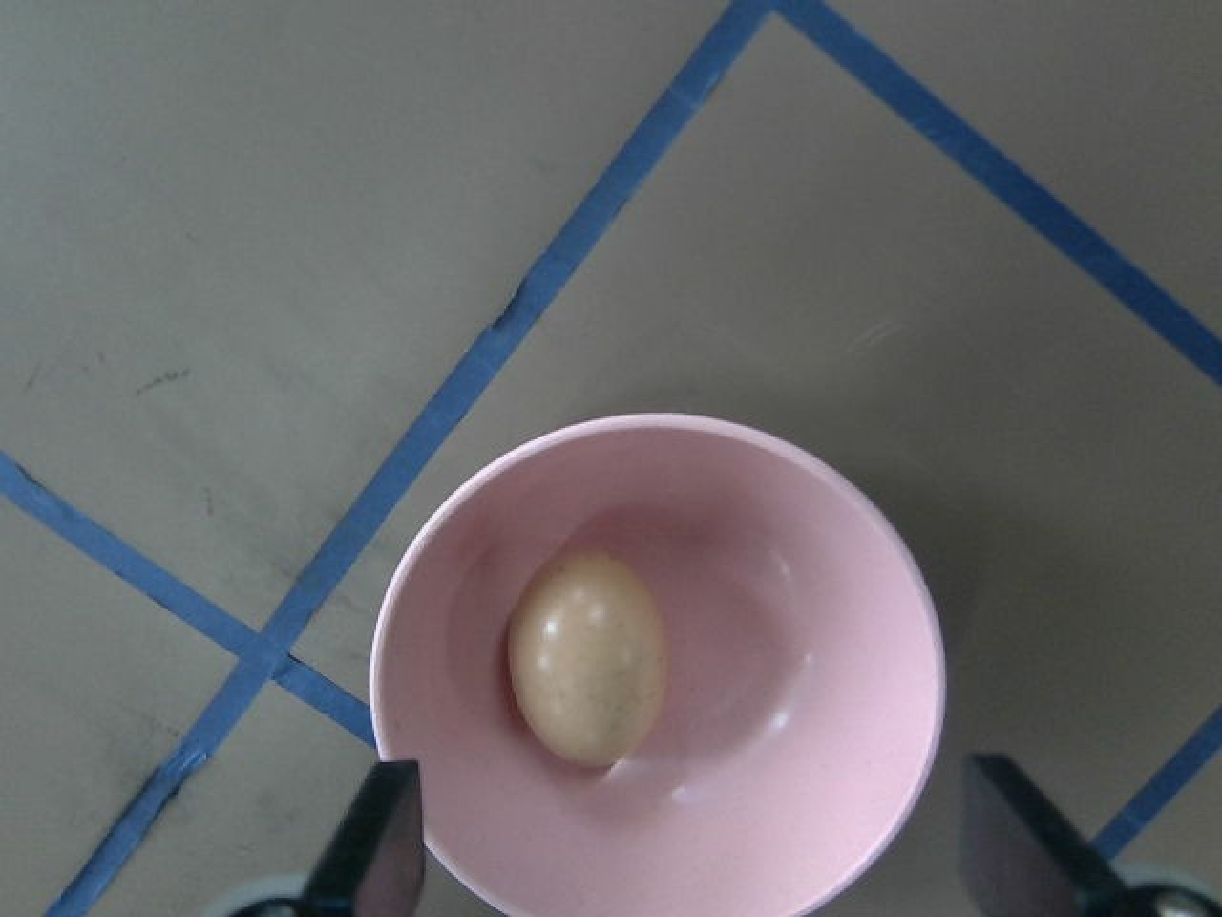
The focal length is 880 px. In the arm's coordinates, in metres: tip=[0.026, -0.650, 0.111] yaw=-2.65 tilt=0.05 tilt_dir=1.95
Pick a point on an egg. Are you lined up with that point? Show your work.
Egg: pixel (587, 656)
Where the gripper would land: (662, 619)
Gap right in the image ≈ -0.022 m
Gap up in the image ≈ -0.007 m
Image right, in the arm's axes = (cos(yaw), sin(yaw)) = (cos(-2.65), sin(-2.65)) = (-0.882, -0.472)
Image up, in the arm's axes = (-sin(yaw), cos(yaw)) = (0.472, -0.882)
Move = gap right × image right + gap up × image up = -0.022 × (-0.882, -0.472) + (-0.007) × (0.472, -0.882) = (0.016, 0.017) m
New position = tip + move = (0.026, -0.650) + (0.016, 0.017) = (0.042, -0.633) m
Distance to move = √(0.016² + 0.017²) = 0.023 m
Lined up (within 0.02 m)? 0.023 ≥ 0.02, so no
